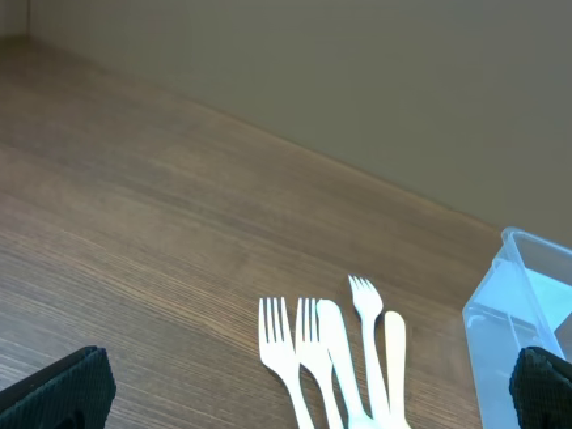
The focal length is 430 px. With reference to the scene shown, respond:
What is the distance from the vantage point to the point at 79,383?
3.36 inches

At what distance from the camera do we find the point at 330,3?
1.717 feet

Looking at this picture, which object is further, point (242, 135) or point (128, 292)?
point (242, 135)

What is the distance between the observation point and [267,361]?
11.81 inches

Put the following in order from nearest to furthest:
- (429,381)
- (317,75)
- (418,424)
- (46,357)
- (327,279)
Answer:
(46,357), (418,424), (429,381), (327,279), (317,75)

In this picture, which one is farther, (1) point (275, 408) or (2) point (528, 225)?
(2) point (528, 225)

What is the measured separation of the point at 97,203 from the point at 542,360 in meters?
0.377

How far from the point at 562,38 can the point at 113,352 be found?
1.823 ft

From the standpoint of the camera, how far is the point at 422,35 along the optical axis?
20.14 inches

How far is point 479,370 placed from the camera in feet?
1.121

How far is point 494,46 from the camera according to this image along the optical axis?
494 millimetres

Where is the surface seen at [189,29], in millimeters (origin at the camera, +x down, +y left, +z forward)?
(-252, 131, 589)

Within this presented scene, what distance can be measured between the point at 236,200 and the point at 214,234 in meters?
0.067

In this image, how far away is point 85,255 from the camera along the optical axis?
1.097 ft

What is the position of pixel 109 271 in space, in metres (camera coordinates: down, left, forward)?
(0.043, 0.132, 0.328)

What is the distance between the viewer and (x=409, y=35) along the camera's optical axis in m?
0.516

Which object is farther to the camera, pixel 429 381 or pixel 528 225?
pixel 528 225

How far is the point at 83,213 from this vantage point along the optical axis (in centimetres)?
37.1

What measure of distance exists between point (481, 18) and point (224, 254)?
40.3 centimetres

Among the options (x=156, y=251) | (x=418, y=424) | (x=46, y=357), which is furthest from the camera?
(x=156, y=251)

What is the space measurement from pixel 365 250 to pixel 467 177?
23.0 centimetres

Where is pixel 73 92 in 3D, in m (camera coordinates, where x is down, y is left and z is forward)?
(-0.152, 0.261, 0.544)

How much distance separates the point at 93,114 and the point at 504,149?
20.49 inches
